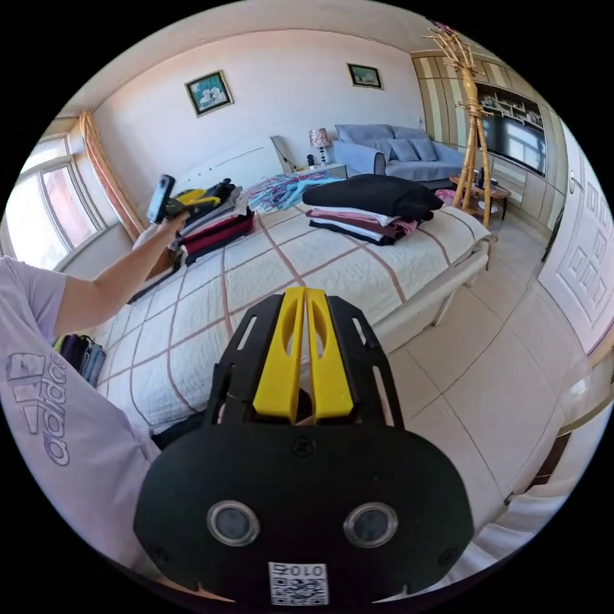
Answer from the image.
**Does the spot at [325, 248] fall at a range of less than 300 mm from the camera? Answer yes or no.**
no

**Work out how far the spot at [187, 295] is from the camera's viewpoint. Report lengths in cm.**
approximately 47.0 cm

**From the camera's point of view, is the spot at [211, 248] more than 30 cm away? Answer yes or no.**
yes

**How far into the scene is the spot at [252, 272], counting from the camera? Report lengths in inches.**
approximately 17.5 in

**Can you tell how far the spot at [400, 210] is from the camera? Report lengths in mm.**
approximately 295 mm

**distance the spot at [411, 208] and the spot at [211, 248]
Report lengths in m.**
approximately 0.668 m

